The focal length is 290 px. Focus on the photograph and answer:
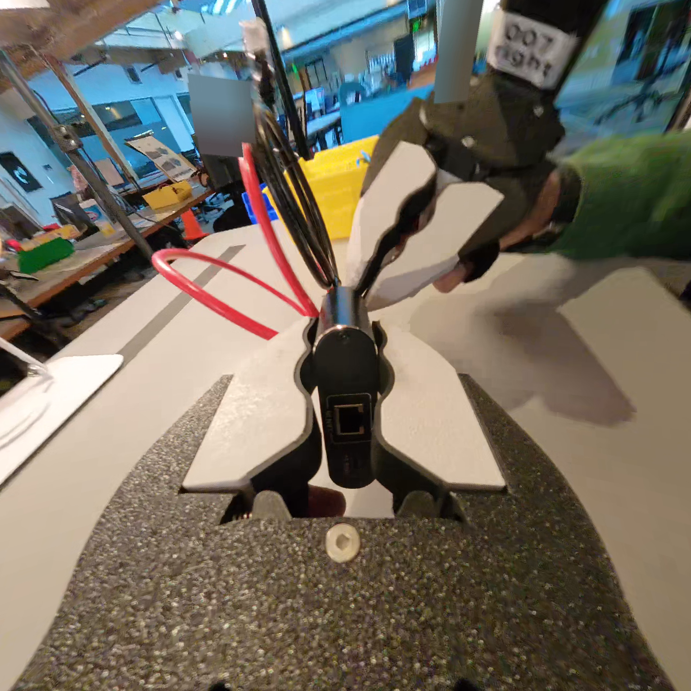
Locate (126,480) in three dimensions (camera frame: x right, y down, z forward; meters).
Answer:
(-0.048, 0.029, 0.063)

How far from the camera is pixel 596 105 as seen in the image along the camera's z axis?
332.2 centimetres

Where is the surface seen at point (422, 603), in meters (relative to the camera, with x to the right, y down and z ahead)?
(0.011, 0.038, 0.043)

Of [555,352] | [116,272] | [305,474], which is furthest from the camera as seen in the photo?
[116,272]

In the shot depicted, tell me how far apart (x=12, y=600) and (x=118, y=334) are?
35.0cm

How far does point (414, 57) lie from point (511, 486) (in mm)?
6244

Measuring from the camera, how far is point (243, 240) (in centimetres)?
65.1

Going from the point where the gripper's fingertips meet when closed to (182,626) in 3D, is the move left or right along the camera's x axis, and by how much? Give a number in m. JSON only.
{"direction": "left", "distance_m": 0.022}

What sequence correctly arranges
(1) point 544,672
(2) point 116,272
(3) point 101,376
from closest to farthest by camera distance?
(1) point 544,672 < (3) point 101,376 < (2) point 116,272

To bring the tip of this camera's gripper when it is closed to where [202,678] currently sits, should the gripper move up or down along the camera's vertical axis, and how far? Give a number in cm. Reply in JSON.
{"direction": "down", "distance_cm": 5.2}

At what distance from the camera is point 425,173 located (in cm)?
15.4

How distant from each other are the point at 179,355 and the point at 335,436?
32.8 cm

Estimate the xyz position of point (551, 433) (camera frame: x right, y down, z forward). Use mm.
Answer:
(127, 55, 179)

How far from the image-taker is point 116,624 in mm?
41

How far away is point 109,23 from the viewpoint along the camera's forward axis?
4.650m

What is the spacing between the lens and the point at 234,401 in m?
0.083

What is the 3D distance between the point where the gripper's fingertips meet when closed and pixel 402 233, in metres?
0.074

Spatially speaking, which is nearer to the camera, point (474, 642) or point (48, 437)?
point (474, 642)

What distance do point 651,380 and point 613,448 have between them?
6.2 centimetres

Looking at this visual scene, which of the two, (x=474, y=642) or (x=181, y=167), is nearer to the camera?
(x=474, y=642)

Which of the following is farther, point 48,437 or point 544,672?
point 48,437

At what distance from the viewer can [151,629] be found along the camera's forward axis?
4.1 cm

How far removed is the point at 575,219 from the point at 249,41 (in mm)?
262

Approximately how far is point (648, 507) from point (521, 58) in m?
0.231

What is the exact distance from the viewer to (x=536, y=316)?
253 millimetres

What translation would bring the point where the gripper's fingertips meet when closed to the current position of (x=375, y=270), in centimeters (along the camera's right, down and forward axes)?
(1.6, -2.9, 0.8)

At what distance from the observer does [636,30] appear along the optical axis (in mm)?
2809
